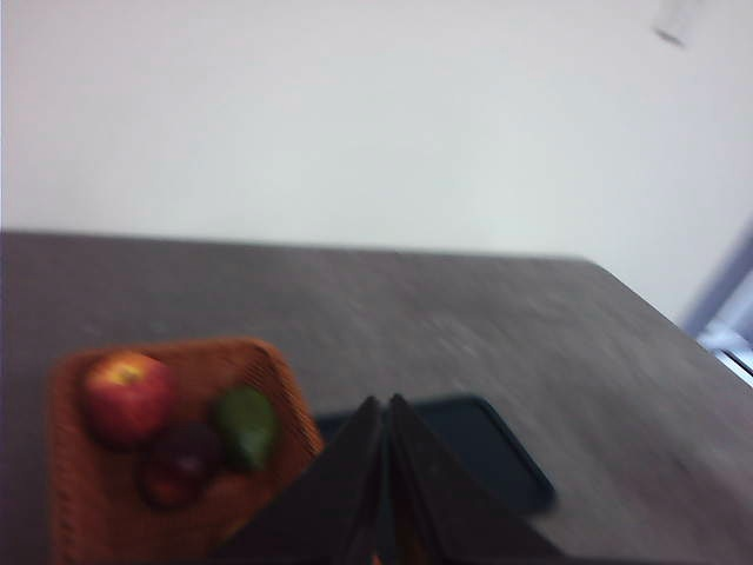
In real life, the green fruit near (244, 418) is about 0.07 m long.
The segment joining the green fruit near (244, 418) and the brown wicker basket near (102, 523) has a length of 0.12 m.
